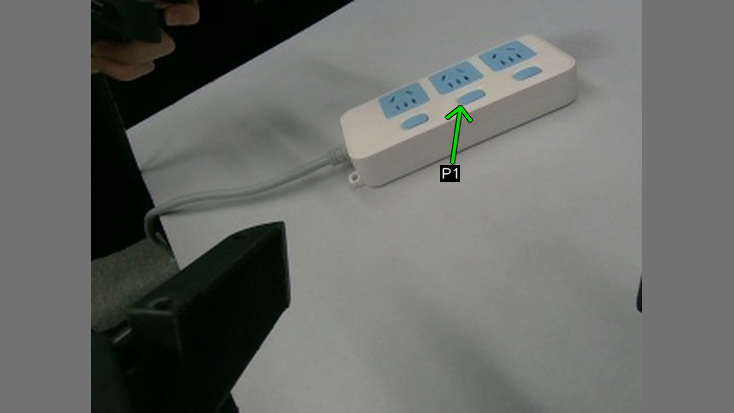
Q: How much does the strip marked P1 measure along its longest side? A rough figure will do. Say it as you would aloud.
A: sixteen centimetres
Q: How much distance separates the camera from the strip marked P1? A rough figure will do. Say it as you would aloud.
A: twenty-five centimetres
